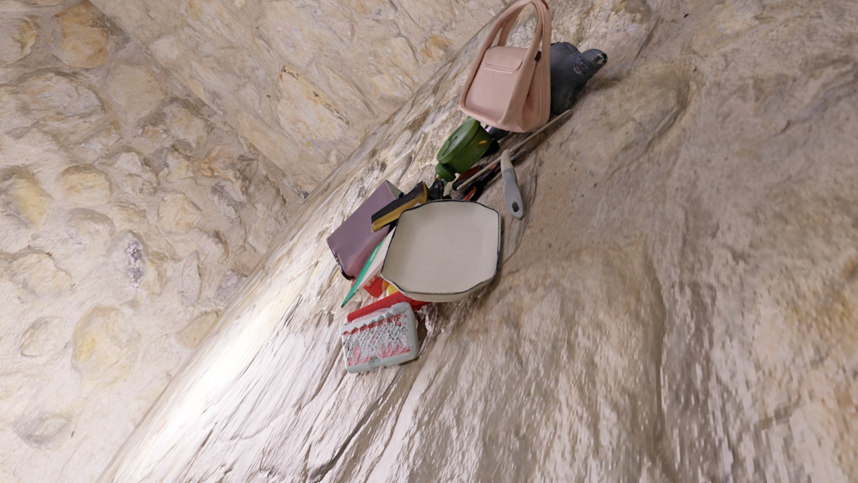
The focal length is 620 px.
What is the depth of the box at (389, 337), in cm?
93.2
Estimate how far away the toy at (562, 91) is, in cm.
113.1
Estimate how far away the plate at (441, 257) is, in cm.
90.1
